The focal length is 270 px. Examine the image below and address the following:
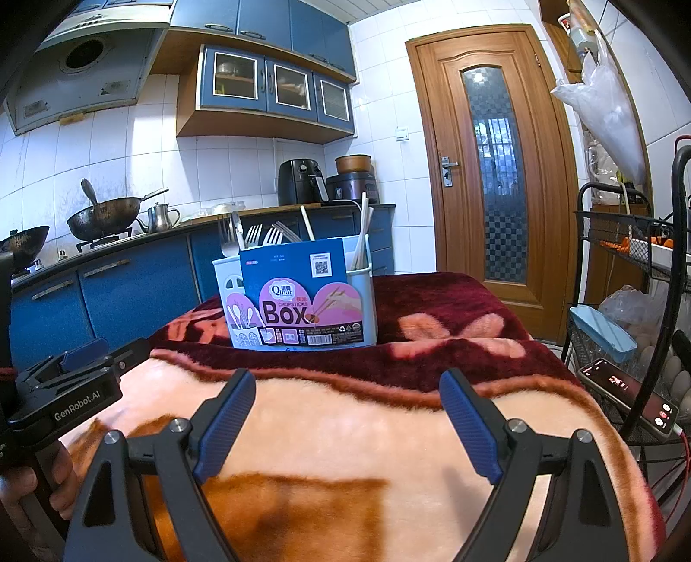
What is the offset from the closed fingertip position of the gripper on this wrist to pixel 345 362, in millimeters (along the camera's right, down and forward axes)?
(-2, 25, 129)

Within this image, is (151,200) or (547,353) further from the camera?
(151,200)

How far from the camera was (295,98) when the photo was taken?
3.740 feet

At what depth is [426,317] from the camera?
337mm

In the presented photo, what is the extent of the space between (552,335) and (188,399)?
164.7 centimetres

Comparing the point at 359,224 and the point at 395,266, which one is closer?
the point at 359,224

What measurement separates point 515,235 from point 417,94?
1.030 metres

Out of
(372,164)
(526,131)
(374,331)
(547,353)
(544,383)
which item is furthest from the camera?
(372,164)

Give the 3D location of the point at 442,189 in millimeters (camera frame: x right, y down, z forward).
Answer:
(559, -637, 1371)

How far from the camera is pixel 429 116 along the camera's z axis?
4.076ft

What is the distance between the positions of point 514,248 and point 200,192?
1.707 metres

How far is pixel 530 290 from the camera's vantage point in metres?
1.217

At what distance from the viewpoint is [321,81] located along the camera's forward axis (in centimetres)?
124.7

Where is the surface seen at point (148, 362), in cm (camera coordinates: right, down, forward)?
(-27.0, 8.5, 28.3)

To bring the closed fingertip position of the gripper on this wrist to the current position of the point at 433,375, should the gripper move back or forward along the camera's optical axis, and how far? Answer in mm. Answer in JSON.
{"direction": "forward", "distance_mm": 91}

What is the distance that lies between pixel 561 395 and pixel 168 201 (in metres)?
1.470

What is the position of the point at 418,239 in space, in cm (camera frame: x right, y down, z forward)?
(45.0, -37.5, 158.0)

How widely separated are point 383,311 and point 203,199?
49.02 inches

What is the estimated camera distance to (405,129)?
53.86 inches

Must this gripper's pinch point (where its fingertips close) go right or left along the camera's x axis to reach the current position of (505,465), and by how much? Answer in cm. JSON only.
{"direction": "right", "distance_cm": 4.5}

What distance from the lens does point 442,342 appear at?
0.863ft

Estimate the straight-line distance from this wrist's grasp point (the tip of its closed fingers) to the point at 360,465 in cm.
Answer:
6.6

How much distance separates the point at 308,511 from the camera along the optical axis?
108mm

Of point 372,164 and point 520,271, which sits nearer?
point 520,271

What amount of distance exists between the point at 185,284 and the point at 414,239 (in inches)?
51.88

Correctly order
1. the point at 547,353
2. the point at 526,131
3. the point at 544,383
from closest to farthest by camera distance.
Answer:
1. the point at 544,383
2. the point at 547,353
3. the point at 526,131

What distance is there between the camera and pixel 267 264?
0.277m
